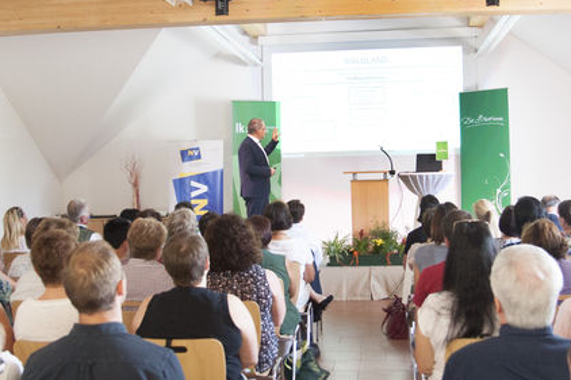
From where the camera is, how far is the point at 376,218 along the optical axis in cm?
795

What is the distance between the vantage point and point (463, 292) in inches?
96.8

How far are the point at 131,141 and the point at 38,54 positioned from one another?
257 centimetres

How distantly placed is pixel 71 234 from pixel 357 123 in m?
6.84

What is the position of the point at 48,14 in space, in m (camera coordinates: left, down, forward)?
(2.12, -1.59, 6.14)

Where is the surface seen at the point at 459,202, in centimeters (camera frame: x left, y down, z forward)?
(-251, 17, 960)

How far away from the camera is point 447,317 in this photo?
8.11ft

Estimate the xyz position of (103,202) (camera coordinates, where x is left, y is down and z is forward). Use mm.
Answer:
(2709, 164, 10430)

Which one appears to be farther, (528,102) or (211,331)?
(528,102)

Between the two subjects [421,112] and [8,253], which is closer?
[8,253]

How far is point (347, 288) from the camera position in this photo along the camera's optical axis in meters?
7.15

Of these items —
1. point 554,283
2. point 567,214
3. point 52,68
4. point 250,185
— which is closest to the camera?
point 554,283

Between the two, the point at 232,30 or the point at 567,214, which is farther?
the point at 232,30

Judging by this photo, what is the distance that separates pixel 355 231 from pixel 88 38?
382cm

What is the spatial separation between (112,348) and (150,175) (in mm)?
8538

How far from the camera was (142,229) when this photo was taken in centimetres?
350

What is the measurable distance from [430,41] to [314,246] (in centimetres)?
534

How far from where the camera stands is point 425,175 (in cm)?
786

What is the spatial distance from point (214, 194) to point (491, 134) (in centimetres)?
393

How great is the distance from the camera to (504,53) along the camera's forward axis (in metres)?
9.54

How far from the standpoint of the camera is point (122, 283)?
2107mm

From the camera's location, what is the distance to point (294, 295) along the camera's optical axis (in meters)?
4.21

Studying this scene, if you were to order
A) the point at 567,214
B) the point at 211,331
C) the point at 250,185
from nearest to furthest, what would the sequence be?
the point at 211,331 → the point at 567,214 → the point at 250,185
